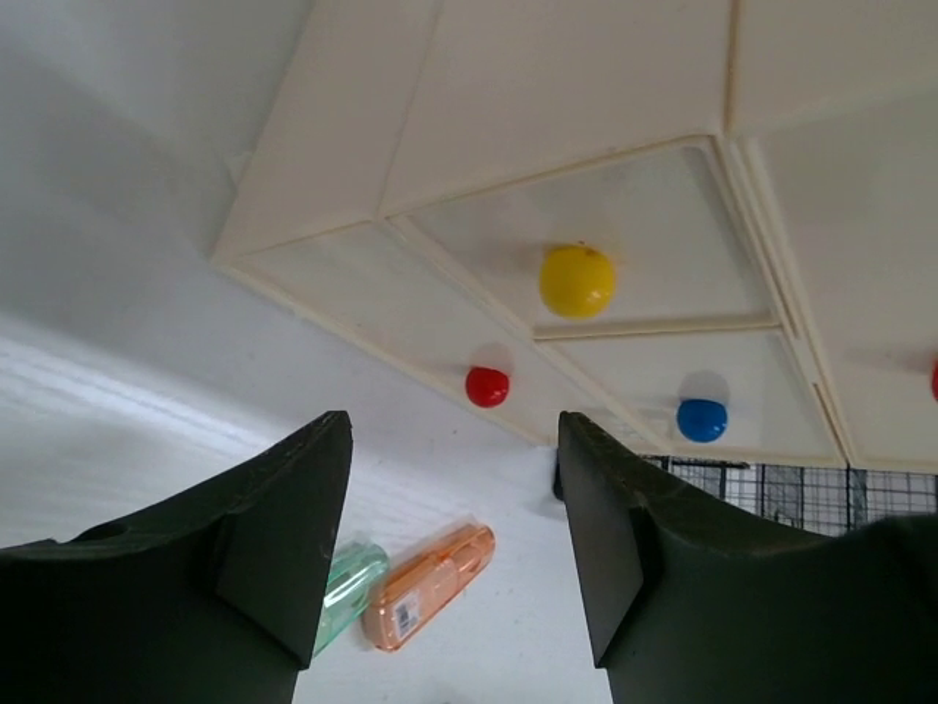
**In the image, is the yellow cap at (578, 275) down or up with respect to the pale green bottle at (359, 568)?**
up

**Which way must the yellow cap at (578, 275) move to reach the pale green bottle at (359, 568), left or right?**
left

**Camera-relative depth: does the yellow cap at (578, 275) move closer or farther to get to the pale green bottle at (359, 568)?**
farther

